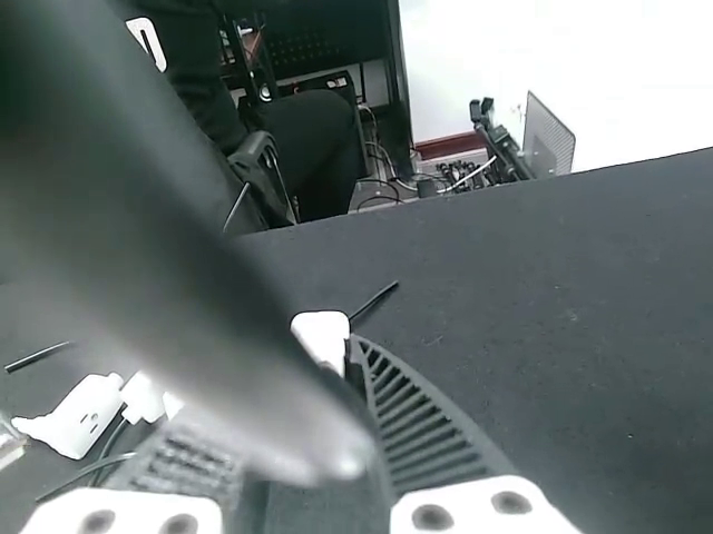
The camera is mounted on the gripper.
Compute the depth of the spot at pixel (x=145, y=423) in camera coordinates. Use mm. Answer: 311
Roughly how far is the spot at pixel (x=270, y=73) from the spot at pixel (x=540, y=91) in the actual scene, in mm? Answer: 420
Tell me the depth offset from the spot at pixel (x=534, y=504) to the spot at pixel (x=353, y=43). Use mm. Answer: 826
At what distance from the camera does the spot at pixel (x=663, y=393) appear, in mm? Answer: 244
